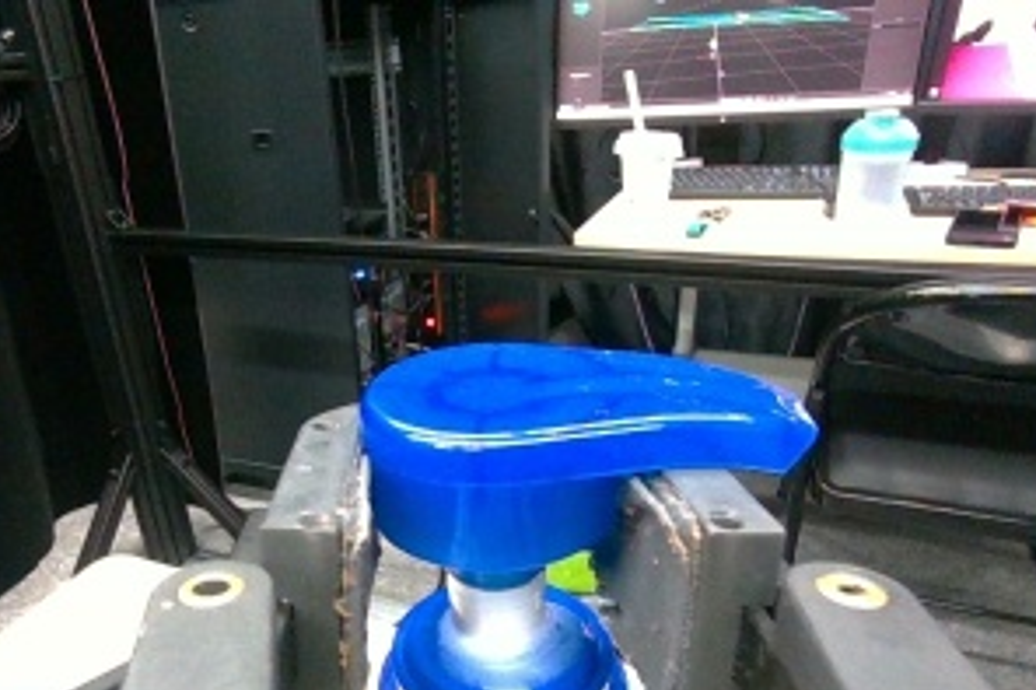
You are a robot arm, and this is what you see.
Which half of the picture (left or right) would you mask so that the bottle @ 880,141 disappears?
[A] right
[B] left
A
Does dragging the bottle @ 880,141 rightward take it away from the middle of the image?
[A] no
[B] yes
B
